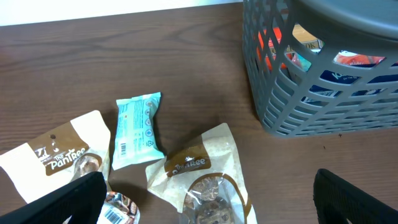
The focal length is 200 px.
<question>Where does the teal bar @ (138, 127) sit laterally compared with the fingertips? Round it. Use a full sentence.</question>
<answer>The arm's lateral step to align the jaws with the teal bar @ (138, 127) is 10 cm left.</answer>
<question>Test item: indicate whether the tan PanTree pouch @ (56, 152) is located left or right of the gripper. Use a full sentence.</question>
<answer>The tan PanTree pouch @ (56, 152) is positioned to the gripper's left.</answer>
